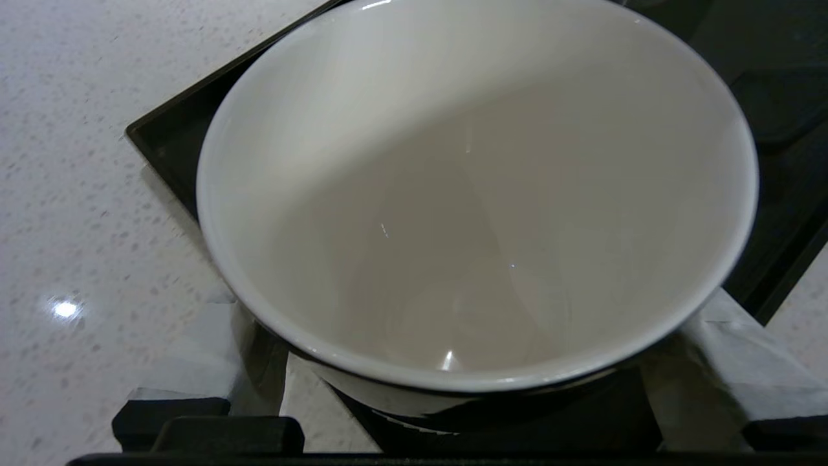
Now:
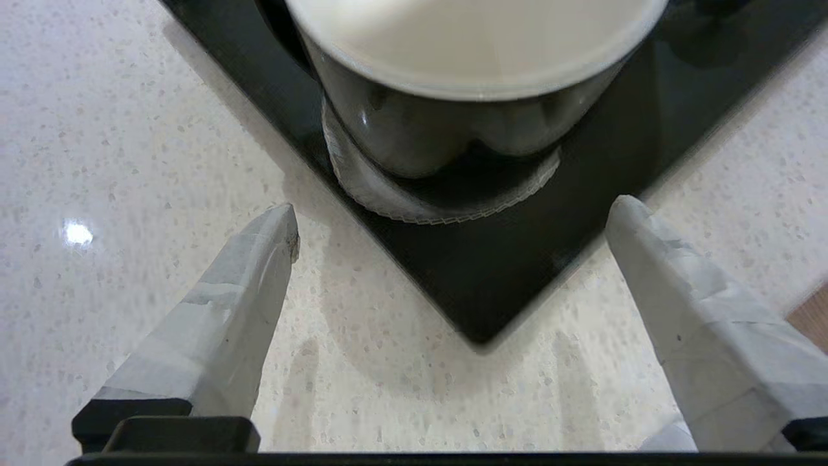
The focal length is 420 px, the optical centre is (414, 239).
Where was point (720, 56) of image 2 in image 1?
[767, 195]
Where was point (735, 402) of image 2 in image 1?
on the gripper
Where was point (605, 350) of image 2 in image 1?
out of view
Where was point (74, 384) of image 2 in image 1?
out of view
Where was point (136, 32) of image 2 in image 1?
[111, 173]
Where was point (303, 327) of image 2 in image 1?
out of view
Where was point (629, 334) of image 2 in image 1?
out of view
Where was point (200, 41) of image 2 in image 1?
[181, 186]
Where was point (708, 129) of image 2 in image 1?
[769, 285]
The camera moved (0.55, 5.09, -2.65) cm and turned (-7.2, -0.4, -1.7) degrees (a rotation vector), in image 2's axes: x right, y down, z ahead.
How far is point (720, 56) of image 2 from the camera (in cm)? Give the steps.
Match in image 1: (767, 195)
Lens distortion: small
Corrected for the turn = (767, 195) rotated by (7.2, 0.4, 1.7) degrees = (781, 151)
Shift in y = 151 - 56 = 95 px
Pixels from centre = 151 - 239 = -88 px
Depth = (focal length * move down - pixels from centre * move ahead) / shift = (420 * 5.09 - (-88) * (-2.65)) / 95 = (2137.8 - 233.2) / 95 = 1904.6 / 95 = 20.0 cm
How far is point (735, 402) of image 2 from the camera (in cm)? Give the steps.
Match in image 1: it moves with the camera, so can't triangulate
Depth by eye: about 7.7 cm
